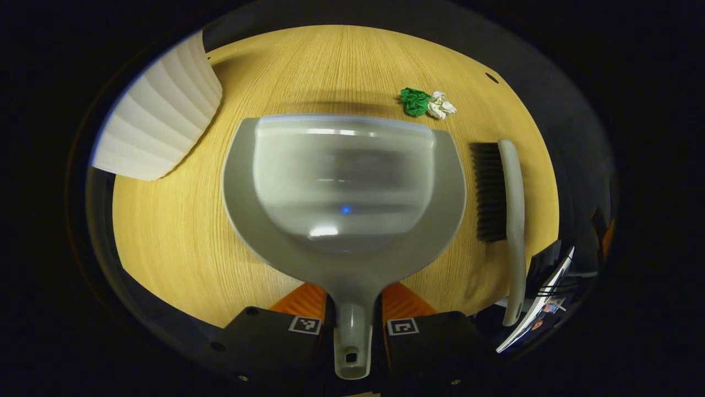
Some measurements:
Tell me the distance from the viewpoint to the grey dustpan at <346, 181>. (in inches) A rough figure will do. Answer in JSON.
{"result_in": 6}
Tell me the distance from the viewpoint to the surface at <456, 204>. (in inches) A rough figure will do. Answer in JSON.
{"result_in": 5}
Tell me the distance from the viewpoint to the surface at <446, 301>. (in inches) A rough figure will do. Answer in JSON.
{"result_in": 7}
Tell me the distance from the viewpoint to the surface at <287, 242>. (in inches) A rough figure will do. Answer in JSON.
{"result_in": 5}
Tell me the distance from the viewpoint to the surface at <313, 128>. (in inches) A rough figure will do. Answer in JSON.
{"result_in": 6}
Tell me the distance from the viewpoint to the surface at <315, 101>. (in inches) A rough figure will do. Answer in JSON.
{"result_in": 7}
